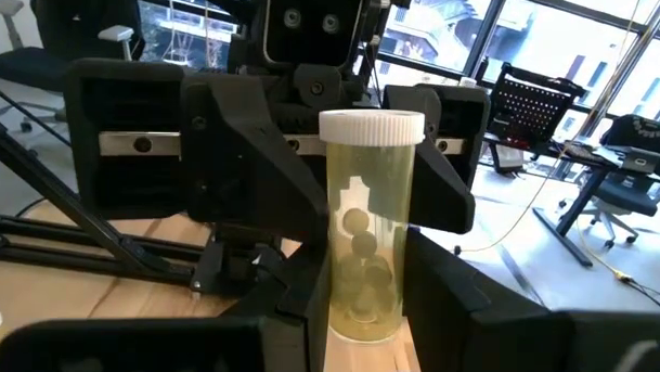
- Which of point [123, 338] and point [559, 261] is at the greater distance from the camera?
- Point [559, 261]
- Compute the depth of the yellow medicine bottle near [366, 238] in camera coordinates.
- 0.3 feet
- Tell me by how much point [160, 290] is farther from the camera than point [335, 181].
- 1.4 feet
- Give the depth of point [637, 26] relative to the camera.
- 10.2 feet
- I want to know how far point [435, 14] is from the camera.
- 10.7 feet
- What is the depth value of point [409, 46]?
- 11.1 feet
